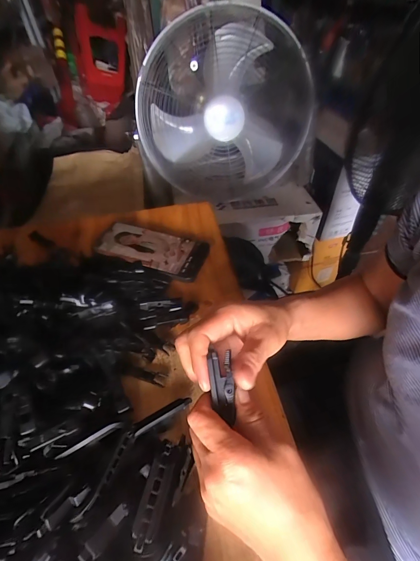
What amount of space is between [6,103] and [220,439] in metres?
2.096

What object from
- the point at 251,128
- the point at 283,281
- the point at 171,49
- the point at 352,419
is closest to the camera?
the point at 352,419

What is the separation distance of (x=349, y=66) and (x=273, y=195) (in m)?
0.864

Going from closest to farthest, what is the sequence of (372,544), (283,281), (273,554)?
(273,554), (372,544), (283,281)

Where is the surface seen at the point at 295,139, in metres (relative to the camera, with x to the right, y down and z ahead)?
(0.229, -0.378, 0.831)

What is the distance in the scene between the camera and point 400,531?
321mm

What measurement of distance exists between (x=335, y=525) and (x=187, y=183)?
2.697ft

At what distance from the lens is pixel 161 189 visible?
94.5 centimetres

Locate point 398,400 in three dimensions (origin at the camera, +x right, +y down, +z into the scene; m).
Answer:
(0.164, 0.105, 0.271)

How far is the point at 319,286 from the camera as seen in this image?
1314 millimetres

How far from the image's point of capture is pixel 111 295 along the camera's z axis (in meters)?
0.366

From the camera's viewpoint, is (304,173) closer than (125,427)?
No

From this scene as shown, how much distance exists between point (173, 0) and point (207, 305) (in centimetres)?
62.6

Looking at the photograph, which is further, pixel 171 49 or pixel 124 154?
pixel 124 154

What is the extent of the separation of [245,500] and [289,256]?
87.3 cm

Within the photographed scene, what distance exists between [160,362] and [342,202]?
2.569 feet

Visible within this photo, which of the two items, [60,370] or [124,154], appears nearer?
[60,370]

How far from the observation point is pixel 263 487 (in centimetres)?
18.9

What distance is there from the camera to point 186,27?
63.2 cm

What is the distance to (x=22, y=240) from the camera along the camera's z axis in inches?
19.16

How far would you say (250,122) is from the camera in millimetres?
774

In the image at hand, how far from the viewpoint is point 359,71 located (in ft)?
4.366

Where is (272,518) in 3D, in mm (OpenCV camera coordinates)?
(38, 145, 186)
